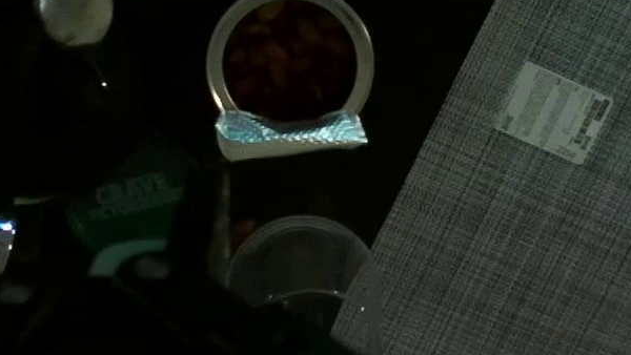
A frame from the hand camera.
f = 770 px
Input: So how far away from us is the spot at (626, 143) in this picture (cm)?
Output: 47.3 cm
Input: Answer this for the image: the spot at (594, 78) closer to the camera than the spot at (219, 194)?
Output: no
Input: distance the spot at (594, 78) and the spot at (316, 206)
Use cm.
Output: 18.2 cm
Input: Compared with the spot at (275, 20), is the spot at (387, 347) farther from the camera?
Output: yes
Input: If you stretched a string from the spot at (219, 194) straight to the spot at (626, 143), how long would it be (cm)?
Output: 38.8 cm
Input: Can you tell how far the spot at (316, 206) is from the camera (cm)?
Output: 47.1 cm
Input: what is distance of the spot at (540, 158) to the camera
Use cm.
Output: 47.1 cm
